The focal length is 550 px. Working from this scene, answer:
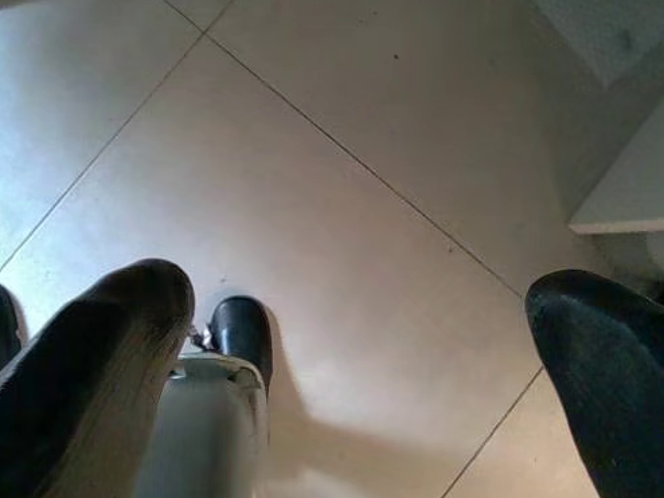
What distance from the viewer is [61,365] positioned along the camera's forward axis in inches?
2.49

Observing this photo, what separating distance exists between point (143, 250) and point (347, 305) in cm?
24.6

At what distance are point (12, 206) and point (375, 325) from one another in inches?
17.34

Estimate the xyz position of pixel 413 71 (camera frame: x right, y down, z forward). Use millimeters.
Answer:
(96, -210, 644)

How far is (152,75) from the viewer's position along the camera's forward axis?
610 mm

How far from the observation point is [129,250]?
616 mm

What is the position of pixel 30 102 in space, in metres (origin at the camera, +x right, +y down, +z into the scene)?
(-0.343, -0.166, 0.597)

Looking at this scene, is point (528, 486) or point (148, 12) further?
point (528, 486)

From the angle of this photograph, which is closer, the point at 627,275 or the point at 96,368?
the point at 96,368

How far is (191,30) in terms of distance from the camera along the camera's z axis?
613mm

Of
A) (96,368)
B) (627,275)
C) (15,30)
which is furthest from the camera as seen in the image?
(627,275)

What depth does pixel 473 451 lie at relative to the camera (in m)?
0.67

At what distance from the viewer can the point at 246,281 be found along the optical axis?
632 mm

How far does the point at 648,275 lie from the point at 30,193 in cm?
73.5

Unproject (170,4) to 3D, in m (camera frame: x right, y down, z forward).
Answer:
(-0.186, -0.281, 0.609)

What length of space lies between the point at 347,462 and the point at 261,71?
1.554 feet

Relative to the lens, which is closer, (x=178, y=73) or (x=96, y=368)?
(x=96, y=368)

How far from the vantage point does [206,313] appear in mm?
628

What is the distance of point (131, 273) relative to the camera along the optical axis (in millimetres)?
91

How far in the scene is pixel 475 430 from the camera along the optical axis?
26.50 inches

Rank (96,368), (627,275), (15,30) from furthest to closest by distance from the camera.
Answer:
(627,275)
(15,30)
(96,368)

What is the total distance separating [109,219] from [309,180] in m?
0.23

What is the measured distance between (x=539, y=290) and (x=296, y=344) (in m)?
0.56
